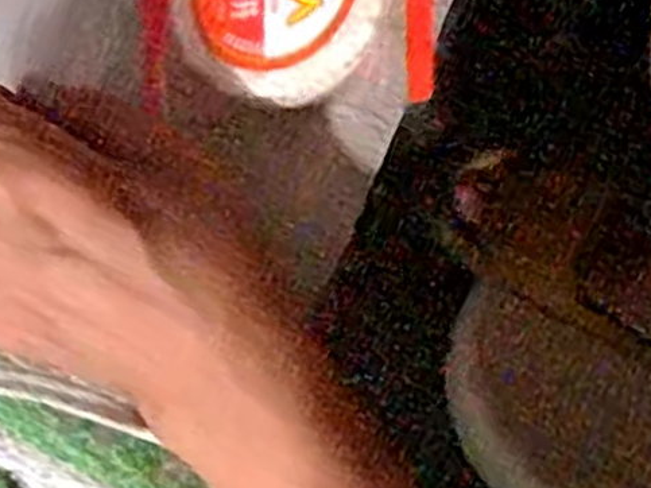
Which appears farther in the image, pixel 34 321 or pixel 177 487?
pixel 177 487

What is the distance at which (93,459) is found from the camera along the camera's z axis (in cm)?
31.1

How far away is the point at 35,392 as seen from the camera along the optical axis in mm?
317

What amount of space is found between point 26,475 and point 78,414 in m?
0.02

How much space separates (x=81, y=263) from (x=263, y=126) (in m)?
0.09

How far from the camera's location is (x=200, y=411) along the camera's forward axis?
295 millimetres

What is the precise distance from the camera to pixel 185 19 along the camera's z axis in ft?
1.12

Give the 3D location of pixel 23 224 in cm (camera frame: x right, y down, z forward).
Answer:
(-8.0, -0.6, 27.2)

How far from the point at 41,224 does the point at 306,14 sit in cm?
10.9

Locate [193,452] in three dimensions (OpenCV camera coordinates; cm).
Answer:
(-3.9, 6.1, 30.5)

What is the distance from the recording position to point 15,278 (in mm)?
280

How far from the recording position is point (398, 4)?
12.11 inches

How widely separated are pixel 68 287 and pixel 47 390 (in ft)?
0.16

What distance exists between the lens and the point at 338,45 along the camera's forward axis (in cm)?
31.3

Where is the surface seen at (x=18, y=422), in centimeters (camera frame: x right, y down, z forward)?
(-9.3, 5.3, 31.4)

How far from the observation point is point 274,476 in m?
0.29

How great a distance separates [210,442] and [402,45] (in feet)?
0.44

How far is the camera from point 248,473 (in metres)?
0.29
